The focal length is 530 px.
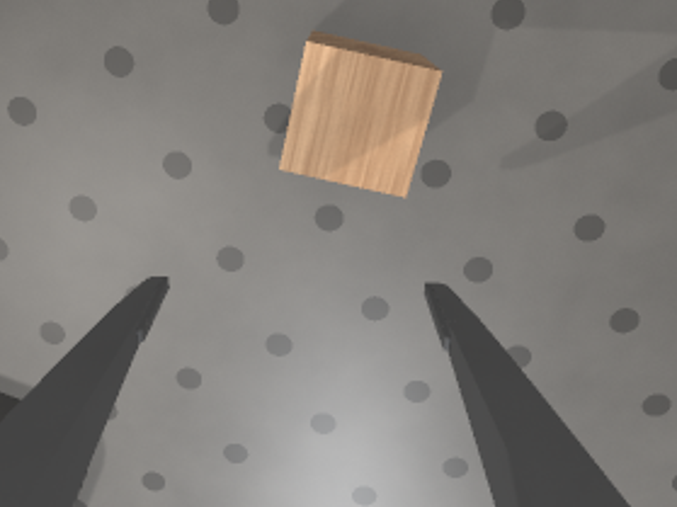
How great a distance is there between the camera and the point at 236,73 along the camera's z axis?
7.38 inches

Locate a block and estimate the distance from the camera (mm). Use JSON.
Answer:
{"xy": [360, 112], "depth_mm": 155}

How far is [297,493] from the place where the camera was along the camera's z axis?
287 millimetres

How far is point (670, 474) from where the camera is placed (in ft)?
0.911

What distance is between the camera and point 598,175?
208 millimetres

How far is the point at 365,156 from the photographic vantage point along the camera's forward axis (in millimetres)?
161

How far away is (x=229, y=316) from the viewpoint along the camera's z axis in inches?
9.41
